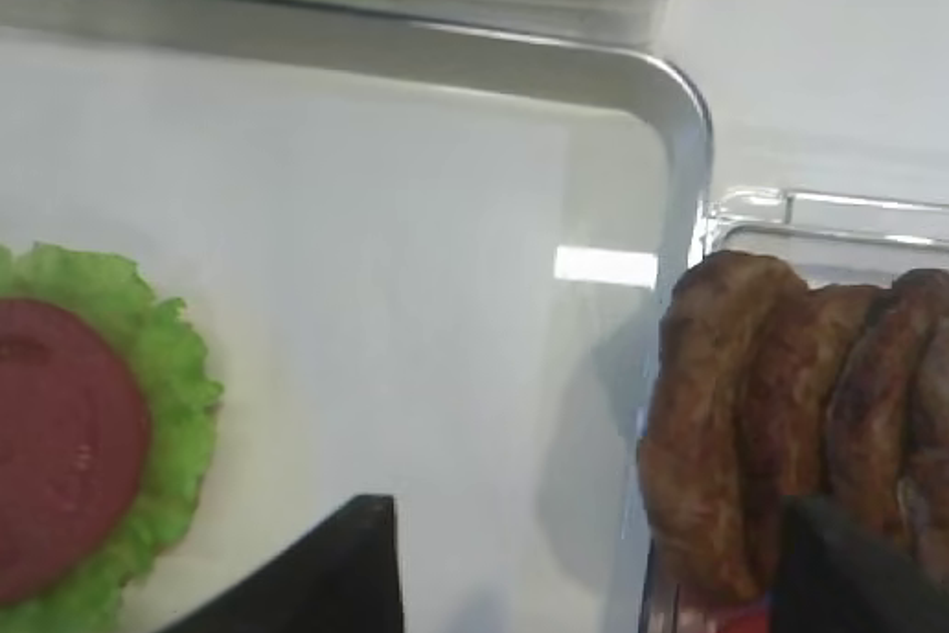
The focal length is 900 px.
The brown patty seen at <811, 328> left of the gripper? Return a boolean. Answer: False
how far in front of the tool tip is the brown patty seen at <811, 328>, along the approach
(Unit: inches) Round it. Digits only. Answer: 4
